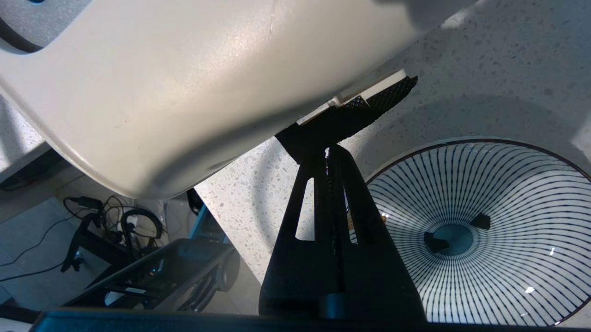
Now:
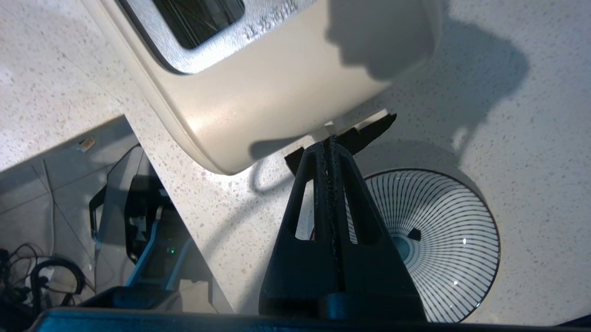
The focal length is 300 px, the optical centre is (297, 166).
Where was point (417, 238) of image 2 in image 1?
[485, 226]
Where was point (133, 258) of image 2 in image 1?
[195, 211]
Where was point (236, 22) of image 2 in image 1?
out of view
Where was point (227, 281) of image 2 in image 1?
[255, 262]
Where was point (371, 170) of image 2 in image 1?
[421, 141]
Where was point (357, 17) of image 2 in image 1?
out of view
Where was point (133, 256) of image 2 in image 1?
[195, 209]
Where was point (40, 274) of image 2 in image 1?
[128, 220]
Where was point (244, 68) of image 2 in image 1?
[115, 24]
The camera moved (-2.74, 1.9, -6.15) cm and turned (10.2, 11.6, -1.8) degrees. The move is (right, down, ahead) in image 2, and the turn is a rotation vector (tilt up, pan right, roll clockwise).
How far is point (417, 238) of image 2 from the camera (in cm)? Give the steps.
Match in image 1: (485, 226)
Lens distortion: small
Without the rotation = (485, 226) rotated by (-10.2, -11.6, 1.8) degrees = (413, 280)
Shift in y = 280 - 238 = 42 px
Pixels from centre = 280 - 166 = 114 px
Depth = (focal length · move down - pixels from centre · move ahead) / shift = (300 · 1.9 - 114 · (-6.15)) / 42 = (570 - (-701.1)) / 42 = 1271.1 / 42 = 30.3 cm
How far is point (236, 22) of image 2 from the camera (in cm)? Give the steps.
Match in image 1: out of view, so can't triangulate
Depth by eye ≈ 11.8 cm
